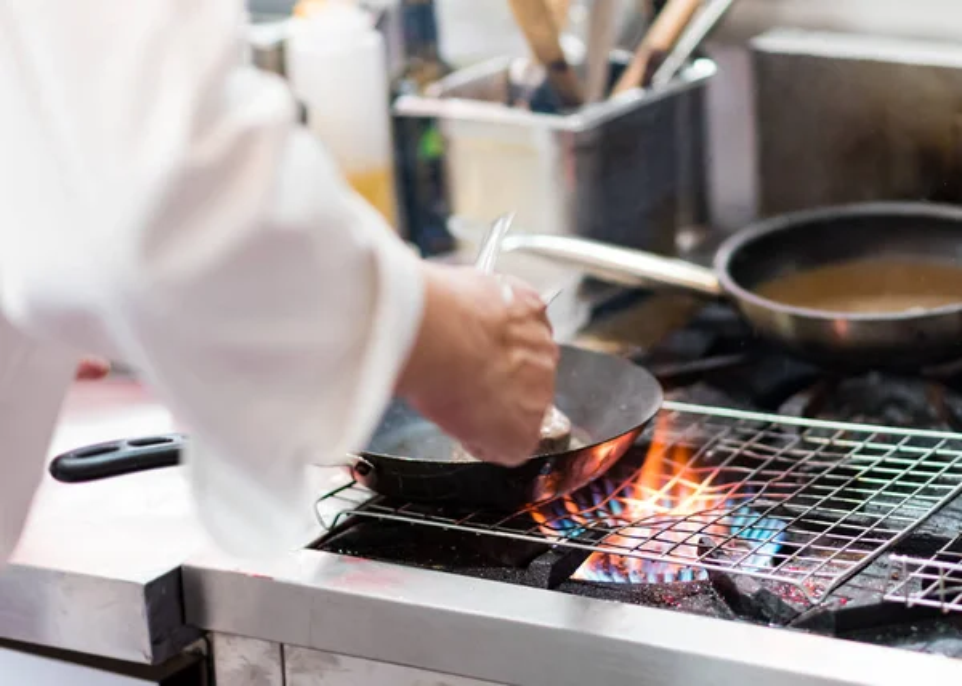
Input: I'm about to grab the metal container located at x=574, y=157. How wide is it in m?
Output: 0.16 m
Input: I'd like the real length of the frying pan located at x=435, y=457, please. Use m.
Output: 0.43 m
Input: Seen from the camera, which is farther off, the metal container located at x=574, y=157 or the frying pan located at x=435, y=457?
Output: the metal container
